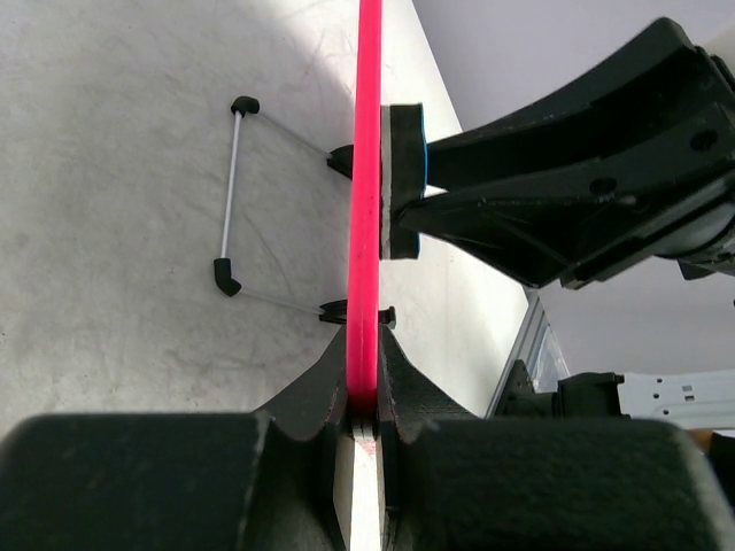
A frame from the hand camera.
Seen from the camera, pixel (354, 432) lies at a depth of 9.9 cm.
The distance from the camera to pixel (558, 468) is 3.1 cm.
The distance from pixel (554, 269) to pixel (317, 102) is 30.4 cm.
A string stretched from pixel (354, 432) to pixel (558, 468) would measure 7.2 cm.
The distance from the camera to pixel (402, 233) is 20.4 cm.
